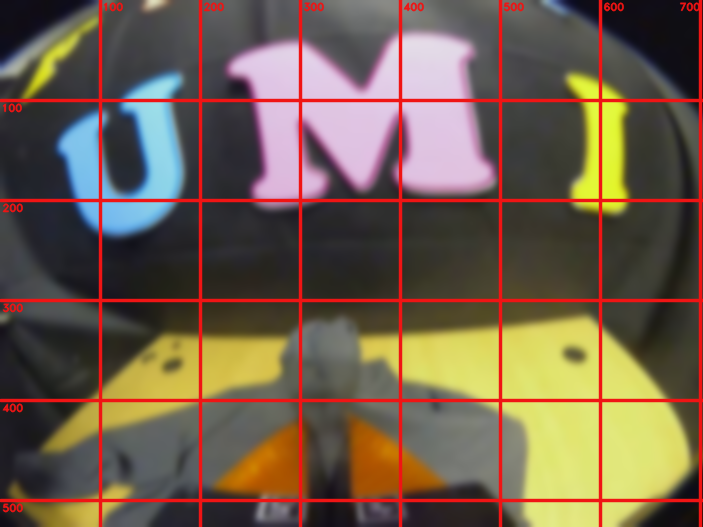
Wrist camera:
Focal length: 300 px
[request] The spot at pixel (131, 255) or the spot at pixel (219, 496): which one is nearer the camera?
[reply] the spot at pixel (219, 496)
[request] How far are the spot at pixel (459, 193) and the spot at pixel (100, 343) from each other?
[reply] 0.918 meters
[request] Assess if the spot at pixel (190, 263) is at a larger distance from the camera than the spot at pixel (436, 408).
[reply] yes
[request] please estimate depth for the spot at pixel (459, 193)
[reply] 0.402 meters
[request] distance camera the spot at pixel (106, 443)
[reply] 0.252 meters
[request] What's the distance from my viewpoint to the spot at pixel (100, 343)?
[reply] 0.543 meters
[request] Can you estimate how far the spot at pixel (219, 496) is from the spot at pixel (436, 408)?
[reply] 0.380 meters
